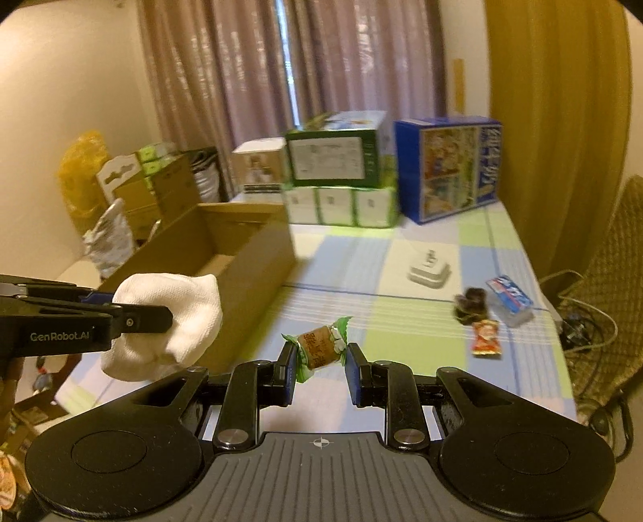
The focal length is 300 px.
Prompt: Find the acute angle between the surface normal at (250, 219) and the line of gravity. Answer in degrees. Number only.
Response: 90

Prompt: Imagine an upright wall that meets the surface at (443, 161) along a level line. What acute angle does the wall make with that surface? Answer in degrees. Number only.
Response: 1

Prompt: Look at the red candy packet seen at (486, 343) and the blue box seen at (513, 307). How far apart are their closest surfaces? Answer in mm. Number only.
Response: 15

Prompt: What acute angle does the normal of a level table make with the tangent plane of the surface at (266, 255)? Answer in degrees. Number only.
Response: 1

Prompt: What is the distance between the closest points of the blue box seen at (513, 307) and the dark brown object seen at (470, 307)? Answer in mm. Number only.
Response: 12

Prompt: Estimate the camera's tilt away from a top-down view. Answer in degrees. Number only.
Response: 55

